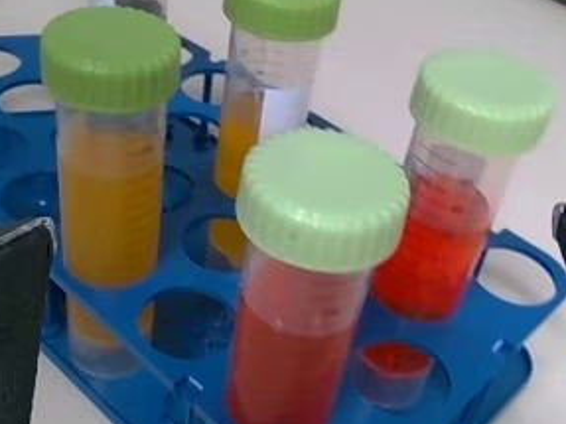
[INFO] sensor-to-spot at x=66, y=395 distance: 24.6 centimeters.
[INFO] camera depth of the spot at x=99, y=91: 17.9 centimeters.
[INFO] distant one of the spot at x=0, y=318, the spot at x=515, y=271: The spot at x=515, y=271.
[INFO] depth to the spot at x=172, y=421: 23.4 centimeters.
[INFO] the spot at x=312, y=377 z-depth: 17.6 centimeters.
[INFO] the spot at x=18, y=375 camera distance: 8.7 centimeters.
